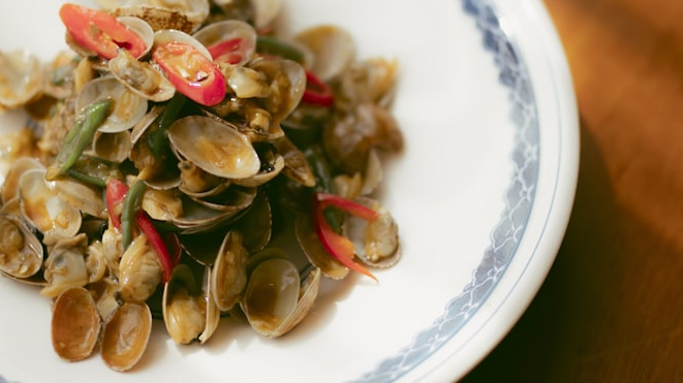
> Not the length, the width: how wide is the green chili slice at (80, 136)? Report lengths in centimetres. A rough figure will do.
About 1 cm
> Next: overall length of the clam shell at (214, 147). Report lengths in centimetres. A rough figure will do.
About 4 cm
> How long does the green chili slice at (80, 136) measure from end to end? Report lengths in centimetres. A rough figure will do.
About 4 cm
> What's the physical length of the sliced red chili pepper at (99, 31)? Report lengths in centimetres. A rough figure will do.
About 4 cm
> Between the sliced red chili pepper at (99, 31) and the green chili slice at (80, 136), how far is it? Report lengths in centimetres. A rough figure will do.
About 4 cm
